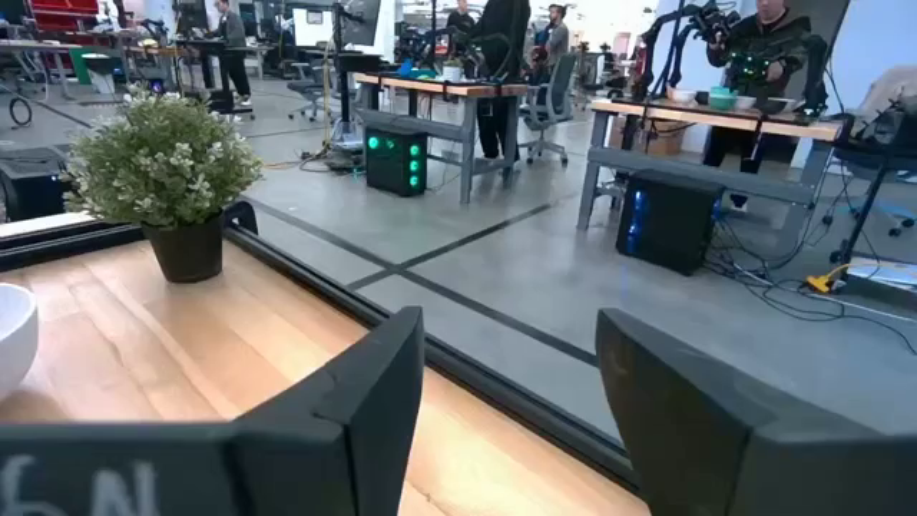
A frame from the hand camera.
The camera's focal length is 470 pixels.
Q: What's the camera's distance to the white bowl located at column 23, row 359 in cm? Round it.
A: 35 centimetres from the camera.
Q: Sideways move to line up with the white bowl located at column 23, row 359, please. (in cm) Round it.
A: Probably 34 centimetres left.
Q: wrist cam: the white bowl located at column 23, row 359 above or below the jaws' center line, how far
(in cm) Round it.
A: Just 14 centimetres down.
